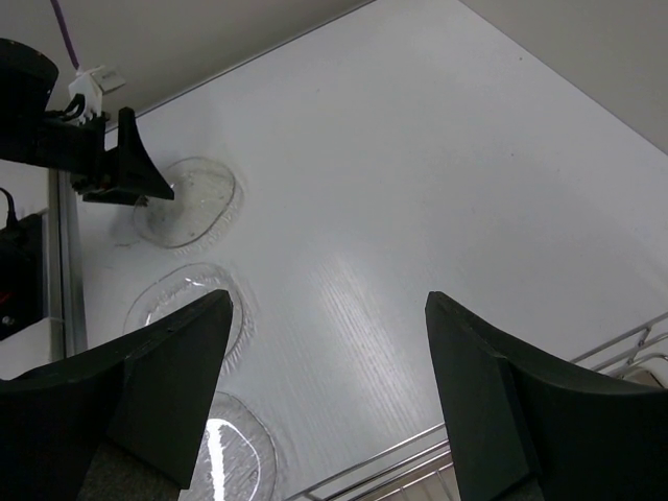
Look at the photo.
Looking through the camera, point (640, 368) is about 0.350m away.
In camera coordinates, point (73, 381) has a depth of 0.068m.
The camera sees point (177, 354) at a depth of 0.103m.
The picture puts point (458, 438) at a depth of 0.109m.
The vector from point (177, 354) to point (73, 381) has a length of 0.036m.
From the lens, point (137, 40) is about 0.678m away.
